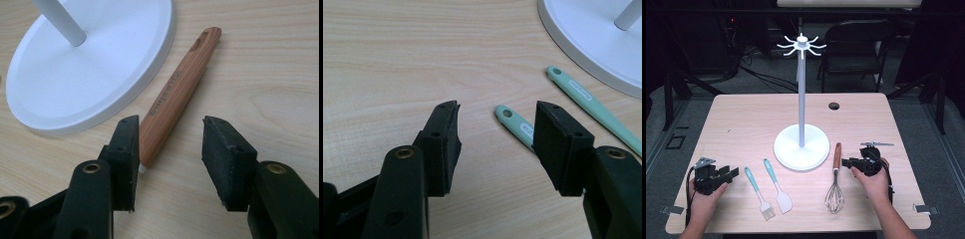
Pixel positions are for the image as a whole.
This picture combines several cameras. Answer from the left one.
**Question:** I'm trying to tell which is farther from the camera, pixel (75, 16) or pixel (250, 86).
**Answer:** pixel (75, 16)

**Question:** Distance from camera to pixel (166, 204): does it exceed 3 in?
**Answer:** yes

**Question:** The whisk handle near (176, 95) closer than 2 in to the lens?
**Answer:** no

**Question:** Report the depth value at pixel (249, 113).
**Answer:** 6 in

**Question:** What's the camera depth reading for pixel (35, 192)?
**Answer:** 7 in

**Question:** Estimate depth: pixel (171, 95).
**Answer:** 6 in

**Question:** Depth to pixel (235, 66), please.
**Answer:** 6 in

